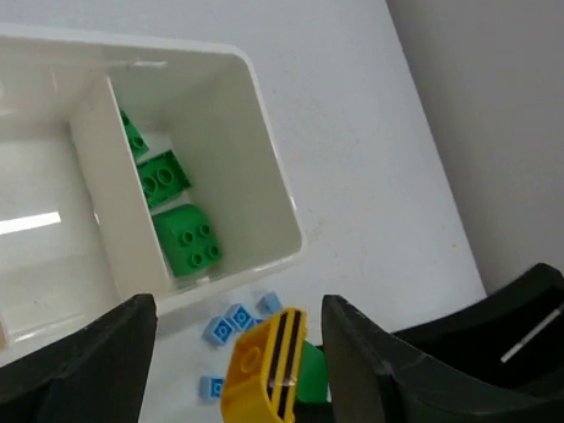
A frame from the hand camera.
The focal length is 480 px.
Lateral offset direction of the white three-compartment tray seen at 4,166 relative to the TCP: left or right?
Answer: left
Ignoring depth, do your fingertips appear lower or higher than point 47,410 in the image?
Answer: higher
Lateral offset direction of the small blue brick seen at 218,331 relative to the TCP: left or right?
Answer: left
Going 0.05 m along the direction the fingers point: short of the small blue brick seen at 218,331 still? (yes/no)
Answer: yes
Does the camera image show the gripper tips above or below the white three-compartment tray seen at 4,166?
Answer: below
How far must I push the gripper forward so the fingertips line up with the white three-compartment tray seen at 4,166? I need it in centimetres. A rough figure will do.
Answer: approximately 13 cm
